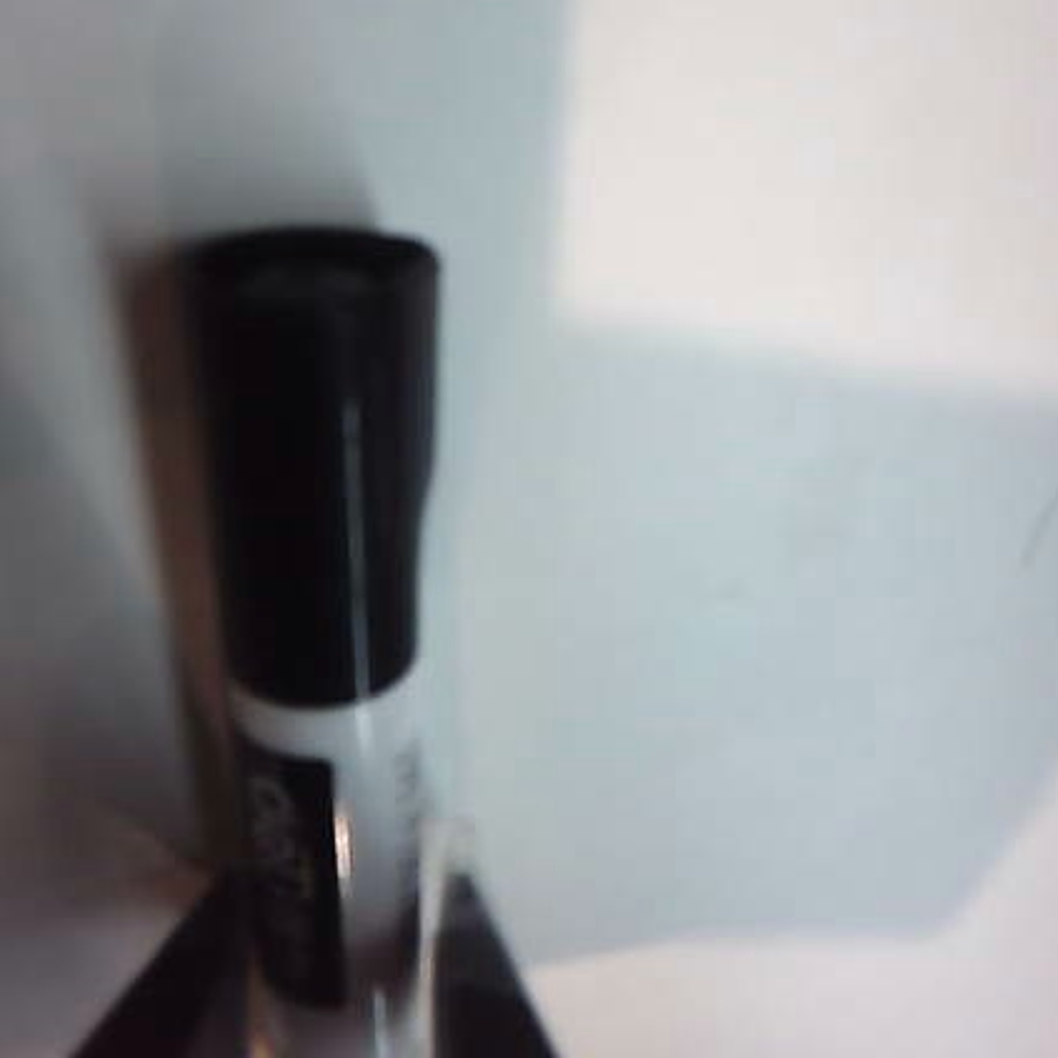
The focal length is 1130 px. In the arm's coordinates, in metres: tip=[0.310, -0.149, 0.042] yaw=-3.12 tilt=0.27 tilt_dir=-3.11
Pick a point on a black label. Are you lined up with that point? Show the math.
Black label: at (288, 794)
Spot straight below the gripper: (345, 915)
Offset right in the image ≈ -0.004 m
Offset up in the image ≈ 0.015 m
Image right, in the arm's axes = (cos(yaw), sin(yaw)) = (cos(-3.12), sin(-3.12)) = (-1.000, -0.022)
Image up, in the arm's axes = (-sin(yaw), cos(yaw)) = (0.022, -1.000)
Move = offset right * image right + offset up * image up = -0.004 * (-1.000, -0.022) + 0.015 * (0.022, -1.000) = (0.004, -0.015) m
Goal = tip + move = (0.310, -0.149) + (0.004, -0.015) = (0.314, -0.164) m
Length of the move = sqrt(0.004^2 + (-0.015)^2) = 0.016 m
Lined up (within 0.02 m)? 0.016 < 0.02, so yes
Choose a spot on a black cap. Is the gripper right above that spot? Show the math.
Black cap: at (311, 318)
Spot straight below the gripper: (345, 915)
Offset right in the image ≈ -0.001 m
Offset up in the image ≈ 0.053 m
Image right, in the arm's axes = (cos(yaw), sin(yaw)) = (cos(-3.12), sin(-3.12)) = (-1.000, -0.022)
Image up, in the arm's axes = (-sin(yaw), cos(yaw)) = (0.022, -1.000)
Move = offset right * image right + offset up * image up = -0.001 * (-1.000, -0.022) + 0.053 * (0.022, -1.000) = (0.002, -0.053) m
Goal = tip + move = (0.310, -0.149) + (0.002, -0.053) = (0.312, -0.202) m
Length of the move = sqrt(0.002^2 + (-0.053)^2) = 0.053 m
Lined up (within 0.02 m)? 0.053 >= 0.02, so no
